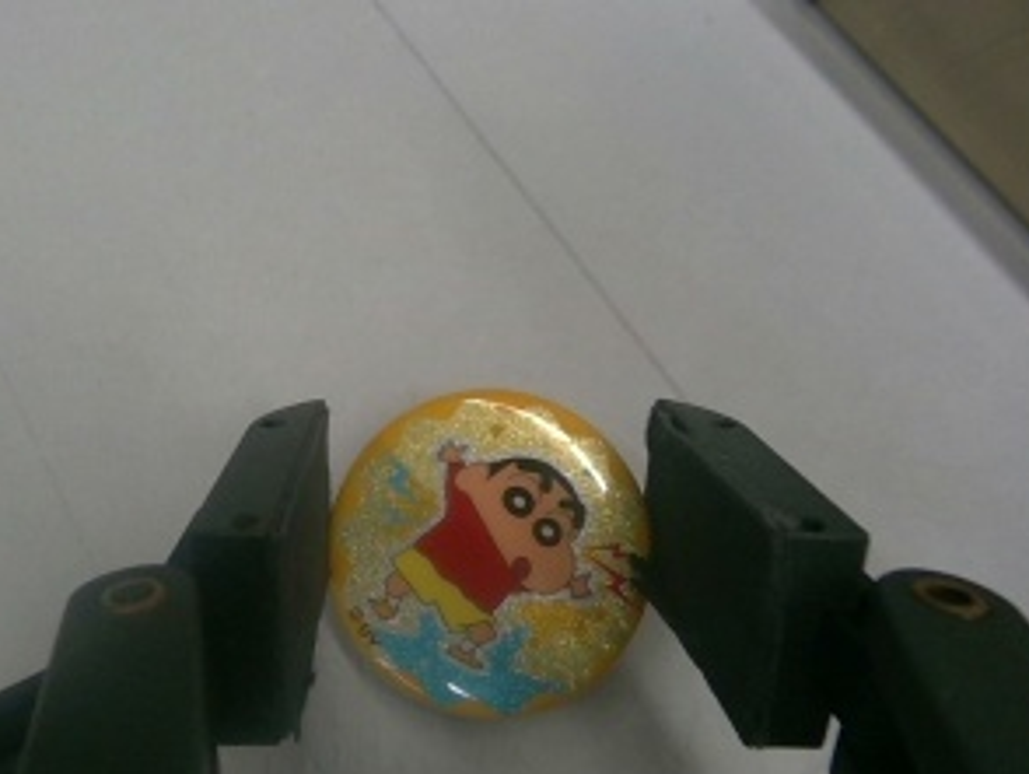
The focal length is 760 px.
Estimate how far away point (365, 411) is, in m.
0.12
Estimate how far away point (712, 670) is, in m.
0.08
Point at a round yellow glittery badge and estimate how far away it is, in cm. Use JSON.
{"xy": [488, 520], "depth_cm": 8.4}
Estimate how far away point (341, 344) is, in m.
0.13
